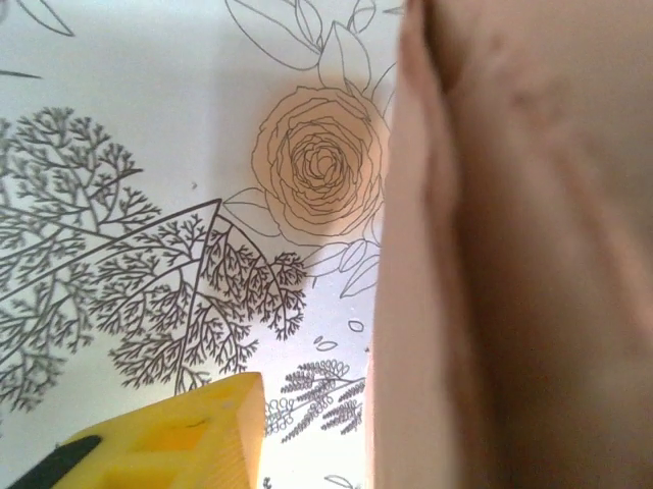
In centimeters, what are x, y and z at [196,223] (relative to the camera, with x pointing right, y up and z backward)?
(-3.1, 0.5, -9.1)

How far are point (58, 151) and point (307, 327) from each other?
7.0 centimetres

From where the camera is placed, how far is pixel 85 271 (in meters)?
0.082

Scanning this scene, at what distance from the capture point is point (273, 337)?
0.341 feet

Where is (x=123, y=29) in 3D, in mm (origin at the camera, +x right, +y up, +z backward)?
(-42, 44, -79)

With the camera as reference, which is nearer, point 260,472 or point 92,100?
point 92,100

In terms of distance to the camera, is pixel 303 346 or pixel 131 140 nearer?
pixel 131 140

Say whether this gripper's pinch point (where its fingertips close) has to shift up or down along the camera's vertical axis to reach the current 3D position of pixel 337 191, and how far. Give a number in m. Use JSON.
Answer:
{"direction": "up", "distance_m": 0.049}

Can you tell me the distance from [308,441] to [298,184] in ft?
0.239

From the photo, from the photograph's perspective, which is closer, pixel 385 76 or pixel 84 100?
pixel 84 100

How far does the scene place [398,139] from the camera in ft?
0.359

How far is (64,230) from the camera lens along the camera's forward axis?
80mm

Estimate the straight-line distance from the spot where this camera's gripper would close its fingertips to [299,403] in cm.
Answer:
2.2

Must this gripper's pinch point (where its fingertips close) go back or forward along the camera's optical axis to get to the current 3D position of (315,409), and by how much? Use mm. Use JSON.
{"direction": "forward", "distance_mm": 19}

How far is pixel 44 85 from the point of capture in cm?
7.5

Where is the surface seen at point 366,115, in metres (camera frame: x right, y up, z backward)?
(0.010, 0.035, -0.107)

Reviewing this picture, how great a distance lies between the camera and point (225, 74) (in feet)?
0.293

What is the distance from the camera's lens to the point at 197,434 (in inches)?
2.78

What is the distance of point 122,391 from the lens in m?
0.089

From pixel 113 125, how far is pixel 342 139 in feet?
0.175

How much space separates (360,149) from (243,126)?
3.2 cm

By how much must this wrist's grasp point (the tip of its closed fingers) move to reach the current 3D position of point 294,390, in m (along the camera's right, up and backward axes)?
(-0.012, -0.006, -0.015)

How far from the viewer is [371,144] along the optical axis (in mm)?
109

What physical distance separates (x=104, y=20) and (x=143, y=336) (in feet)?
0.217

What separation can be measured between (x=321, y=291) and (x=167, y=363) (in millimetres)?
42
